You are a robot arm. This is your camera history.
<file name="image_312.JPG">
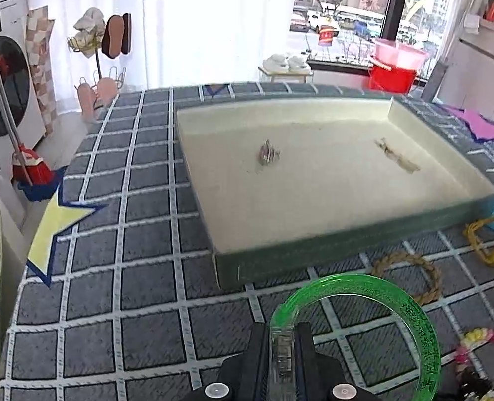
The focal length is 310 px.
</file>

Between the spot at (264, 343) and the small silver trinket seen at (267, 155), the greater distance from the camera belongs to the small silver trinket seen at (267, 155).
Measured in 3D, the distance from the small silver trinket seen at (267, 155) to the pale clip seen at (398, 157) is 14.9 cm.
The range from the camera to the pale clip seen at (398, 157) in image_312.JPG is 30.7 cm.
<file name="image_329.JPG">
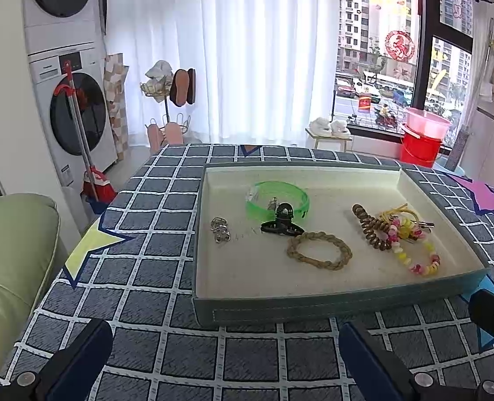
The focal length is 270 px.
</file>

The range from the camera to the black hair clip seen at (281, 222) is 26.3 cm.
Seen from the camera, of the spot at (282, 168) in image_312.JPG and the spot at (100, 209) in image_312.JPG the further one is the spot at (282, 168) in image_312.JPG.
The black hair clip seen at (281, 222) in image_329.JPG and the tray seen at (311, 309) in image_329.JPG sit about 10.1 cm from each other.
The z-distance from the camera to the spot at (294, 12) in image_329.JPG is 141.6 cm.
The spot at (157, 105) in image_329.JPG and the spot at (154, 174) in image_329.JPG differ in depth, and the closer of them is the spot at (154, 174) in image_329.JPG.
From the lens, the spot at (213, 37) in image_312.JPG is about 161.4 cm away.
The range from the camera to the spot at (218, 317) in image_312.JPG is 16.9 cm.
